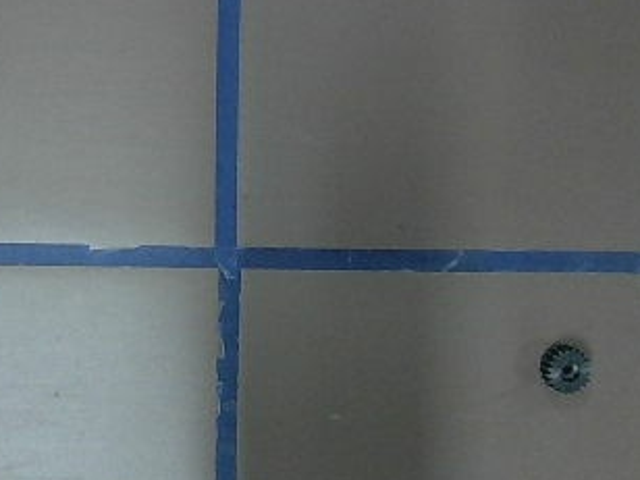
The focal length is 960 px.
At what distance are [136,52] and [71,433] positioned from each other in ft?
0.578

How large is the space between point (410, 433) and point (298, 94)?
16.5 centimetres

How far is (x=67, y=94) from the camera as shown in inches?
16.69

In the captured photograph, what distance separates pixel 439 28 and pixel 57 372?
23.3 centimetres

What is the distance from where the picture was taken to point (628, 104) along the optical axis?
1.482 ft

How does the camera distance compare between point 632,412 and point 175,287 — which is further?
point 632,412

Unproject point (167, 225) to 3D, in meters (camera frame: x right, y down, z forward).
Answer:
(-0.069, -0.007, 0.433)

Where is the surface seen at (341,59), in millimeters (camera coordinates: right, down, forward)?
(9, -81, 436)

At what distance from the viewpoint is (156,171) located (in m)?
0.431

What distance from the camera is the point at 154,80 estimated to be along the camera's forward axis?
428 mm

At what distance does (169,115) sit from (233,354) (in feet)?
0.370

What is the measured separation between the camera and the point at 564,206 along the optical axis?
0.453 meters

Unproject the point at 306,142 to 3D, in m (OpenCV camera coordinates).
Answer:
(-0.006, -0.044, 0.437)

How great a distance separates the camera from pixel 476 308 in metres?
0.452

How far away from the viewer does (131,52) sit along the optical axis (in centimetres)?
42.5

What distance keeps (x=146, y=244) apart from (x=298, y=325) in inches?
3.11

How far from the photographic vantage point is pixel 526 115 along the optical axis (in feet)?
1.467

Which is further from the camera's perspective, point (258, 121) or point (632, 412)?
point (632, 412)

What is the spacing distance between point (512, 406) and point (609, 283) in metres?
0.072

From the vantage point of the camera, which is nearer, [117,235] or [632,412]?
[117,235]

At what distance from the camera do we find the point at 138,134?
429mm
